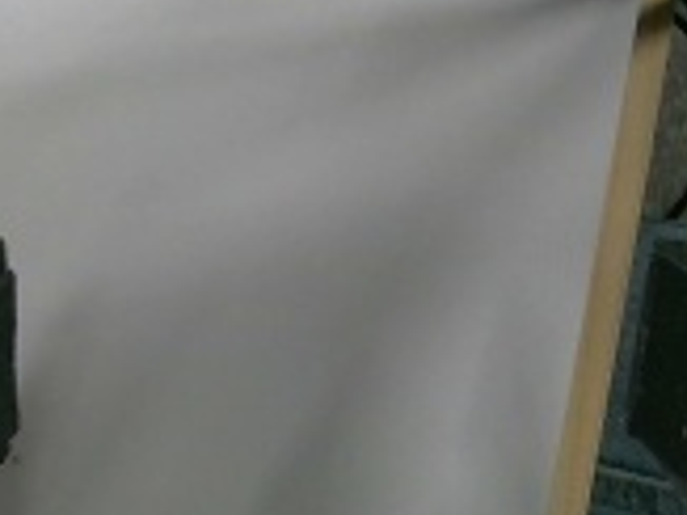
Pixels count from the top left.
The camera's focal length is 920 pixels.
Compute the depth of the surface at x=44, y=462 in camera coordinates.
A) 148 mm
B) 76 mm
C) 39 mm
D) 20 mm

A) 148 mm

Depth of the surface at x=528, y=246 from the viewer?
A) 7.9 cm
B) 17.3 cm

B) 17.3 cm

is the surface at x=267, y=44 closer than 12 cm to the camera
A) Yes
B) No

B) No

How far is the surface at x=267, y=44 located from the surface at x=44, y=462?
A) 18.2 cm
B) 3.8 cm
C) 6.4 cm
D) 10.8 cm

D) 10.8 cm

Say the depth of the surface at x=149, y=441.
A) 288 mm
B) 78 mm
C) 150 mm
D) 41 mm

C) 150 mm

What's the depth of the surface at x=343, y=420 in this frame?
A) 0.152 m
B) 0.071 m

A) 0.152 m

